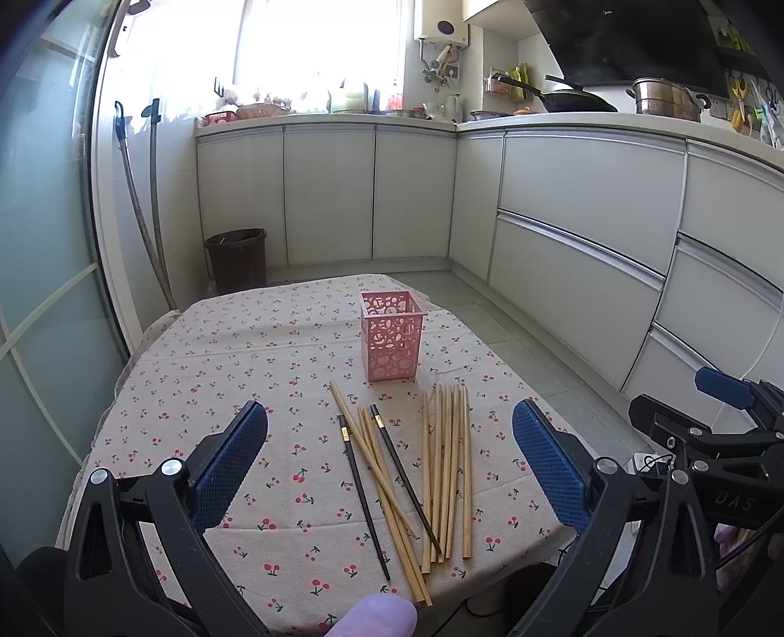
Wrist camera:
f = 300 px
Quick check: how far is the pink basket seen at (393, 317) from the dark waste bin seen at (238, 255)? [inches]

34.3 in.

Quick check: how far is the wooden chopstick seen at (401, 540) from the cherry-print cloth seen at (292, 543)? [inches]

3.8 in.

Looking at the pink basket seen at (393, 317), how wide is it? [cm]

7.4 cm.

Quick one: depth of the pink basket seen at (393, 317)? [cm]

36.4 cm.

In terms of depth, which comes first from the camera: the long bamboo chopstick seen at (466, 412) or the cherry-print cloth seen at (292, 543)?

The cherry-print cloth.

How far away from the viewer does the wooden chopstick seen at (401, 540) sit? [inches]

8.2 in.

